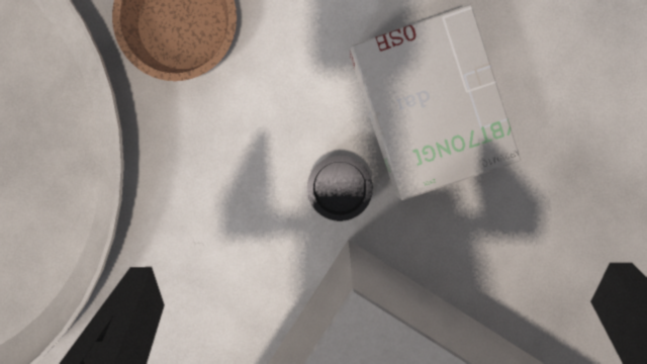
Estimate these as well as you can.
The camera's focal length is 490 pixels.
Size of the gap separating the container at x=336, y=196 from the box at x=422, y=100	0.4 inches
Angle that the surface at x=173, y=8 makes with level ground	0 degrees
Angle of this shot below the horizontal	86 degrees
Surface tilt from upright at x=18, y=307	90 degrees
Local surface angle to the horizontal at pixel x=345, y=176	0 degrees
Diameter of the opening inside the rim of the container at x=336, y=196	1.0 inches
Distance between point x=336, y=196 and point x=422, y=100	2.5 inches
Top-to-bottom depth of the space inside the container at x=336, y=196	0.4 inches
